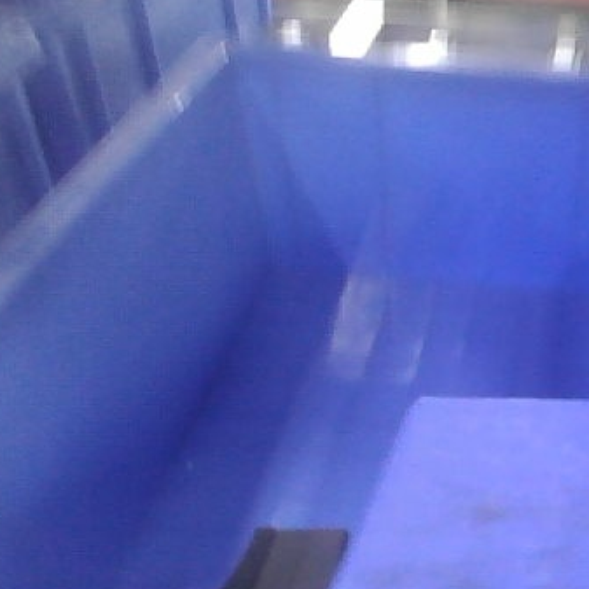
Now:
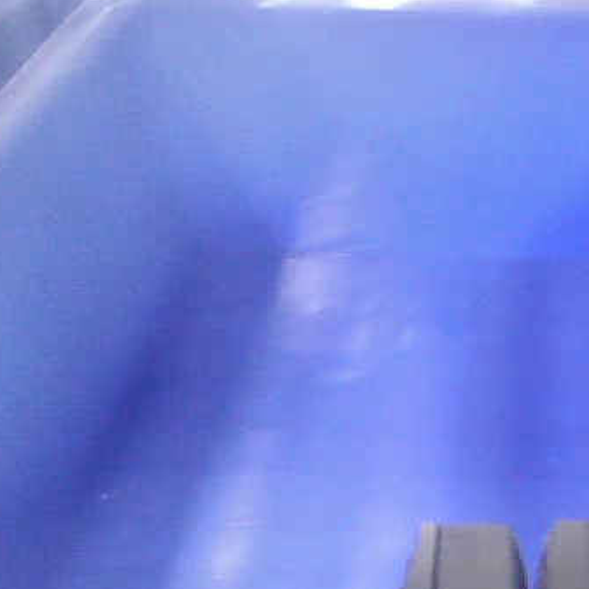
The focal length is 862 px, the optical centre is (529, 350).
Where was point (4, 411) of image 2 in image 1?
[117, 383]
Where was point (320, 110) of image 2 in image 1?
[392, 151]
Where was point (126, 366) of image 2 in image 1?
[209, 361]
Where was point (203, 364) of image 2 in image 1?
[273, 366]
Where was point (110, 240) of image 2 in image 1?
[207, 249]
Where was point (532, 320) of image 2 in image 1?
[565, 347]
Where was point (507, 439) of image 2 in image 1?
hidden
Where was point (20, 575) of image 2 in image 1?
[114, 528]
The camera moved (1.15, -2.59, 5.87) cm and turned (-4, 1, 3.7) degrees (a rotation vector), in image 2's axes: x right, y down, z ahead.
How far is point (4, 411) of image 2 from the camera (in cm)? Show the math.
In image 1: (117, 383)
Lens distortion: too large to triangulate
Depth by eye: about 37.0 cm
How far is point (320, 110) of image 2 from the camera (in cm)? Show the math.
In image 1: (392, 151)
Lens distortion: small
Corrected for the turn = (392, 151) rotated by (4, -1, -3.7) degrees = (359, 96)
Shift in x = 359 - 320 = 39 px
Pixels from centre = 359 - 529 = -170 px
Depth = (focal length * move right - pixels from centre * move ahead) / shift = (862 * 1.15 - (-170) * 5.87) / 39 = (991.3 - (-997.9)) / 39 = 1989.2 / 39 = 51.0 cm
